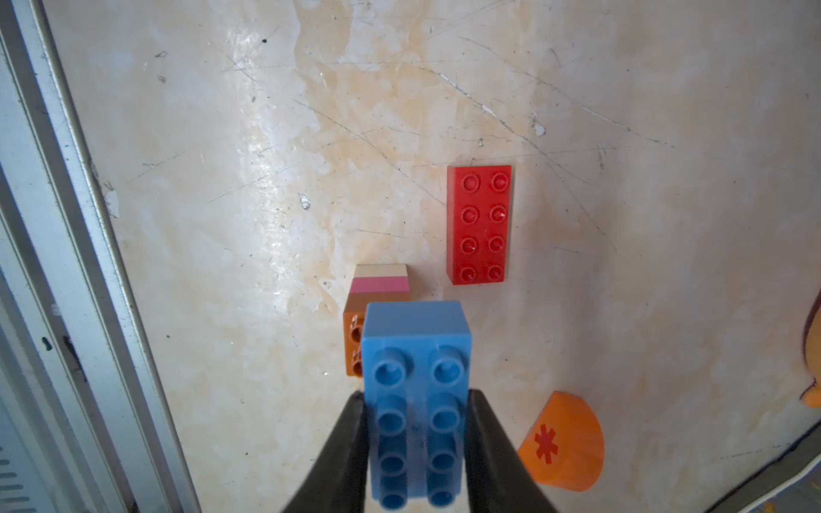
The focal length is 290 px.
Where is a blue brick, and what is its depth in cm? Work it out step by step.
Position in the image: (414, 335)
Opposite edges: (366, 406), (465, 404)
Apparent size = √((465 − 366)² + (406 − 404)²) = 99 px
True size ≈ 3.0 cm
Depth = focal length × true size / apparent size = 290 × 3.0 / 99 = 8.8 cm
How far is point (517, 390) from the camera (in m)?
0.224
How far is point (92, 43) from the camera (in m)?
0.138
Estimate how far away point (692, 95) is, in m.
0.172
